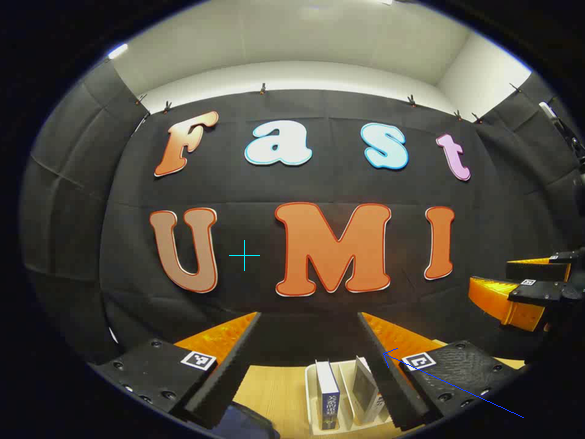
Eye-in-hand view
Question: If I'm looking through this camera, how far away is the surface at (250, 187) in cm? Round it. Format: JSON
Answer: {"answer_cm": 59}

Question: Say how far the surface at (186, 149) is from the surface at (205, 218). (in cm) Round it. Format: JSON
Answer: {"answer_cm": 36}

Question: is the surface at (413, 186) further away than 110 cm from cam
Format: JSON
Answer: {"answer": false}

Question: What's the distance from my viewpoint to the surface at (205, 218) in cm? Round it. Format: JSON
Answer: {"answer_cm": 53}

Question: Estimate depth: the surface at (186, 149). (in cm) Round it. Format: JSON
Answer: {"answer_cm": 63}

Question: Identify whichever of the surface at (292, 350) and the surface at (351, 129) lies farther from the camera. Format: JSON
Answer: {"answer": "surface at (351, 129)"}

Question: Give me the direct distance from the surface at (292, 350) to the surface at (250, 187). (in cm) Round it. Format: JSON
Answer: {"answer_cm": 65}

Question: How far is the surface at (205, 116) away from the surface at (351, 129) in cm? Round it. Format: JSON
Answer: {"answer_cm": 59}

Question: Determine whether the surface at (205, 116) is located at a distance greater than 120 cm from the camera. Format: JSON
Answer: {"answer": false}

